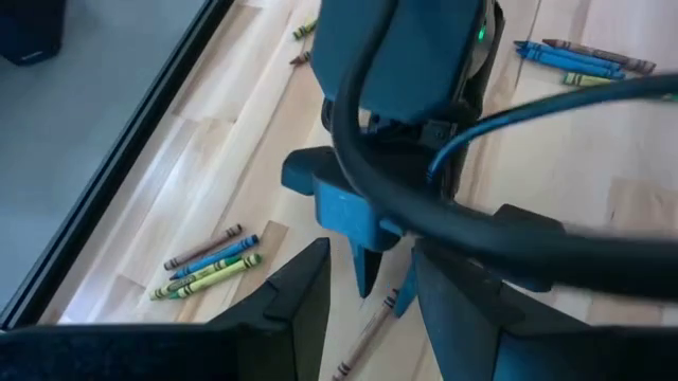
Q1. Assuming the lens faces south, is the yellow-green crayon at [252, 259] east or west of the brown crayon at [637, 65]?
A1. East

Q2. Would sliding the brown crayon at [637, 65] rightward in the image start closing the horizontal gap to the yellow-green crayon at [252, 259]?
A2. No

